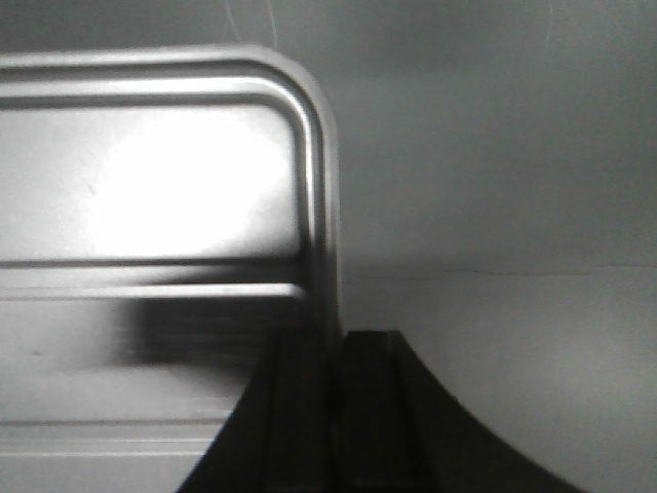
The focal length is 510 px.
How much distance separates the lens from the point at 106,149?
0.12 metres

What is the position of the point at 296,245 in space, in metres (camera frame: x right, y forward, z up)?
(-0.008, 0.125, -0.004)

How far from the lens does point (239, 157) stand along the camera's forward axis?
0.393 feet

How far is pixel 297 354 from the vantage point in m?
0.10

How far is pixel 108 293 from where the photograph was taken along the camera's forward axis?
0.13m

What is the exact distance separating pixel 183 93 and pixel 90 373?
0.08 metres

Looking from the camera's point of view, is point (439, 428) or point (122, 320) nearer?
point (439, 428)

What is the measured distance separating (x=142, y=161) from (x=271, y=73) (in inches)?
1.50

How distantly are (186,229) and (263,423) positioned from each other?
0.199 feet

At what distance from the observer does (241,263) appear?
12.6cm

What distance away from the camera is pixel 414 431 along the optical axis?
77 mm

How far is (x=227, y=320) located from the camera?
130mm

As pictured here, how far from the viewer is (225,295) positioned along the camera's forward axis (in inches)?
4.99

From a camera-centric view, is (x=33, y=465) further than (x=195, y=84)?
Yes

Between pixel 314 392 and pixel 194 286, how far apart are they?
5.3 centimetres

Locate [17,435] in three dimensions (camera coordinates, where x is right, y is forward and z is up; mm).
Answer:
(-84, 139, -56)

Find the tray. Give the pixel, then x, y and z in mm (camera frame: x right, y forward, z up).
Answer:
[155,205], at (-41, 123, 6)
